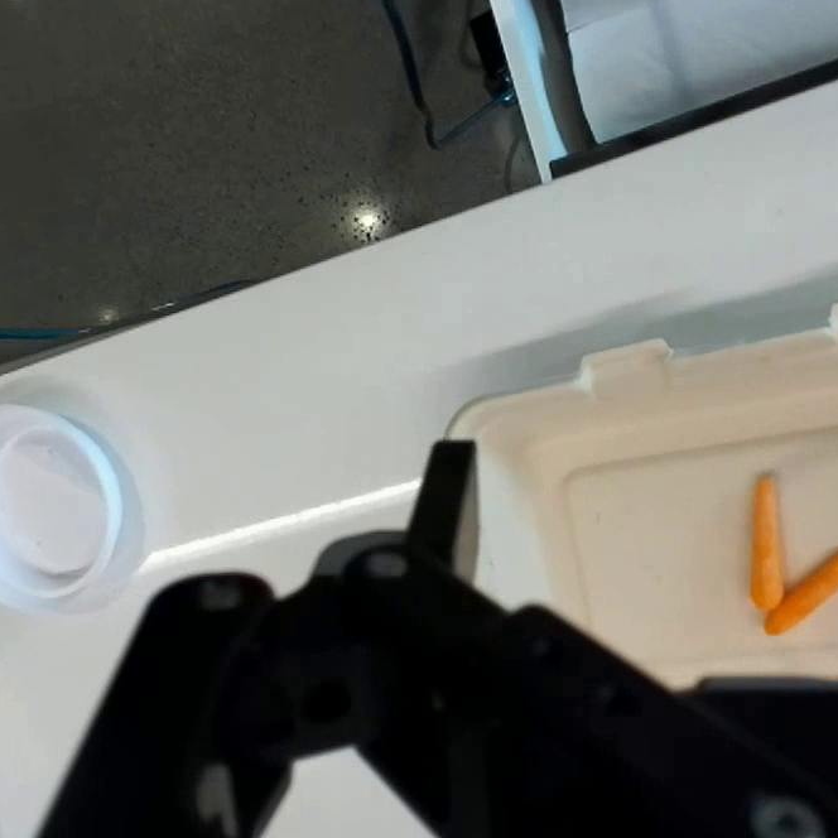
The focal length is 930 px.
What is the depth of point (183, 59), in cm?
142.9
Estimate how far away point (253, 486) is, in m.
0.40
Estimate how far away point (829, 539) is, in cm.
32.8
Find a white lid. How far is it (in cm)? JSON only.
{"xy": [29, 489], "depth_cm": 42.9}
